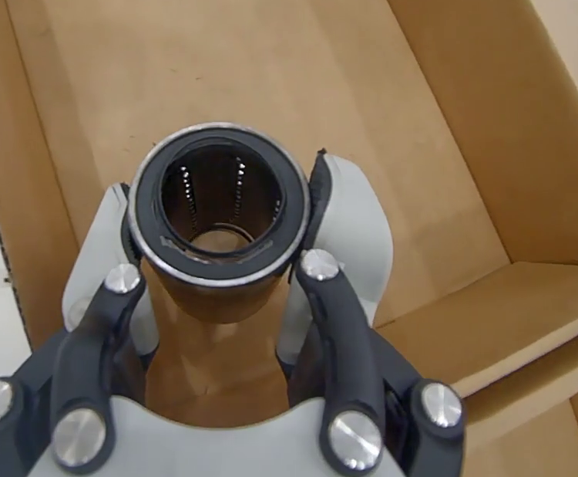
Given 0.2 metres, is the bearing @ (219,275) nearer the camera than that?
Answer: Yes
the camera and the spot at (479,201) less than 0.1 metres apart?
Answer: No
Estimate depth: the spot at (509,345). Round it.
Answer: Around 0.14 metres
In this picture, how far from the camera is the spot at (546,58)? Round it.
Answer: Around 0.14 metres
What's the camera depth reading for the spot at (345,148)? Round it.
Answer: Around 0.19 metres
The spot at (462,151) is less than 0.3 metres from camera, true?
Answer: Yes
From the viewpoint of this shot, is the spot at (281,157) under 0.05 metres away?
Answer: No
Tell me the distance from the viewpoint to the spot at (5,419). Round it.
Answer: Around 0.06 metres
